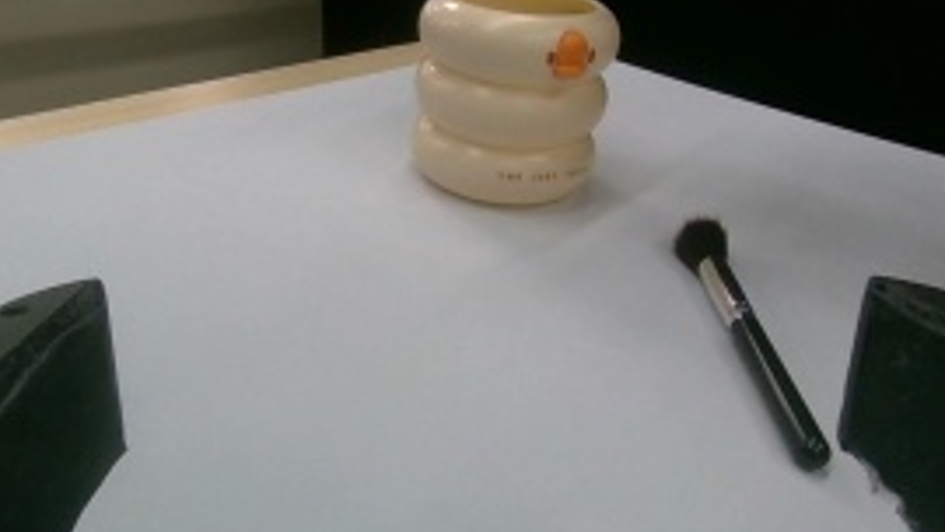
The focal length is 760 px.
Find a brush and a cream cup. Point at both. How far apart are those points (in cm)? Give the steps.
Brush: at (705, 236), depth ≈ 35.2 cm
Cream cup: at (519, 36), depth ≈ 34.9 cm
Difference in the image plane ≈ 12.6 cm
Depth difference = 35.2 - 34.9 = 0.3 cm
Straight-line distance = √(difference in the image plane² + depth difference²) = √(12.6² + 0.3²) = 12.6 cm
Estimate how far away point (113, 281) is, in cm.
31.4
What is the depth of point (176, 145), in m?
0.440
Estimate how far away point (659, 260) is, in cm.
36.2
